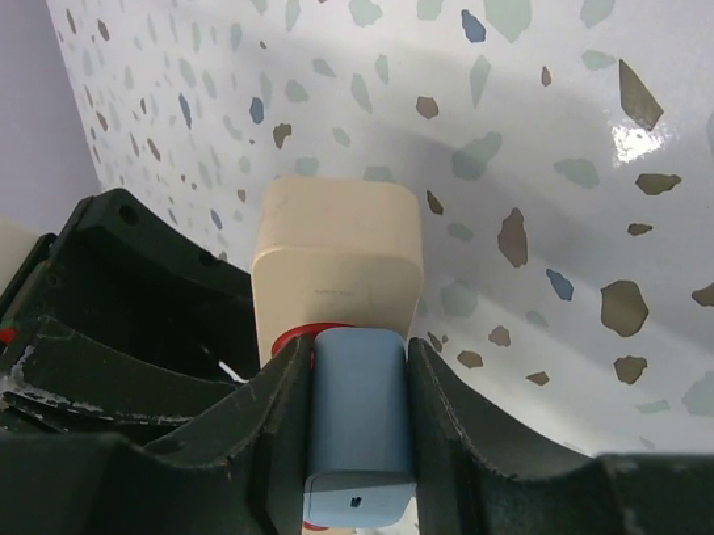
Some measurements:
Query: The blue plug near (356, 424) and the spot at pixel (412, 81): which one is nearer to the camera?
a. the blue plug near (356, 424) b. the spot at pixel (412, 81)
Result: a.
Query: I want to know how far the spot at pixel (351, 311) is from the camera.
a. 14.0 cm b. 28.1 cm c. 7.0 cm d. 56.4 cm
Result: a.
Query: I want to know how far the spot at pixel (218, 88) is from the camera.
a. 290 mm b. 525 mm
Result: a.
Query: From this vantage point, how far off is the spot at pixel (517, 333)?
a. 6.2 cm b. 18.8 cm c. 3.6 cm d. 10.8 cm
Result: b.
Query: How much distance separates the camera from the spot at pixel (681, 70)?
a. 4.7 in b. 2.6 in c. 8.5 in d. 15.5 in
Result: a.
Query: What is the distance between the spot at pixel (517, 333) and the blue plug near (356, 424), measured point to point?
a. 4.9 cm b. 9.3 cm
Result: b.
